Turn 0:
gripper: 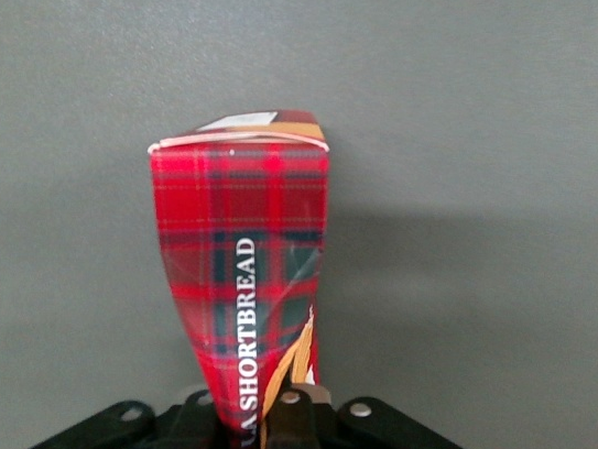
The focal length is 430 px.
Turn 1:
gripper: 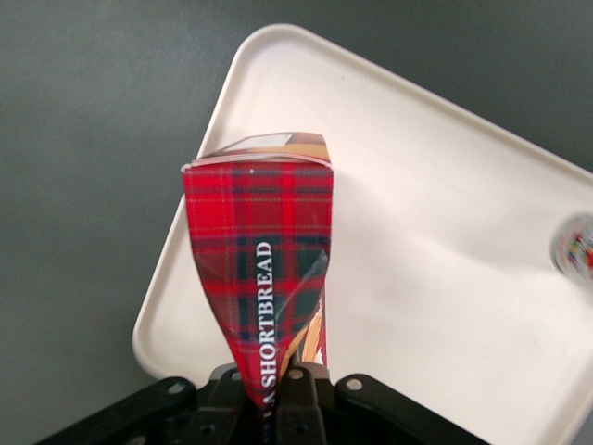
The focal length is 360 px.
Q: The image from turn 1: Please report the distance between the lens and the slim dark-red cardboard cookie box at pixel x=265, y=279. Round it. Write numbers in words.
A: ten centimetres
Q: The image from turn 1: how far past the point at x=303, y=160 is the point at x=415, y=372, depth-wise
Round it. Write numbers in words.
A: nineteen centimetres
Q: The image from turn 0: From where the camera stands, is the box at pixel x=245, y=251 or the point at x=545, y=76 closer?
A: the box at pixel x=245, y=251
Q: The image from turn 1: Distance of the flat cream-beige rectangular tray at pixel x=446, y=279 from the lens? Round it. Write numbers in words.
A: twenty-eight centimetres
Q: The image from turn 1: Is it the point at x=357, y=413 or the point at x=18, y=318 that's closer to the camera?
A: the point at x=357, y=413
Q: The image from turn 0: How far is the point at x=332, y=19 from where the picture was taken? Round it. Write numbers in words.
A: twenty centimetres
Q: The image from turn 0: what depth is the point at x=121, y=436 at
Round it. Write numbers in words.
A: ten centimetres
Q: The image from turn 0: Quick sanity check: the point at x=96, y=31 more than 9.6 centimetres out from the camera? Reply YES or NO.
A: YES
